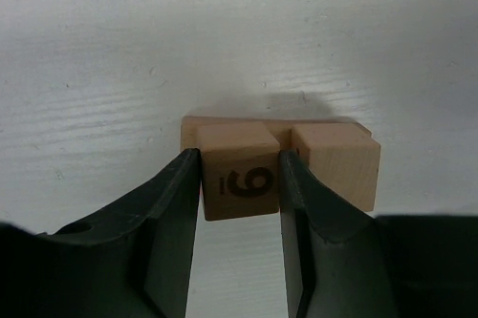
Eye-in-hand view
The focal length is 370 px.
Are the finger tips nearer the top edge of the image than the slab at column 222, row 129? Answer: no
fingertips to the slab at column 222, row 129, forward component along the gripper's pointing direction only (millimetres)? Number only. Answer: 18
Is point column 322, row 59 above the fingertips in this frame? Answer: yes
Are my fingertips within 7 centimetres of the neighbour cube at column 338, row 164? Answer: yes
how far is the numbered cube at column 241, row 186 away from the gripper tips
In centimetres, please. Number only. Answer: 1.0
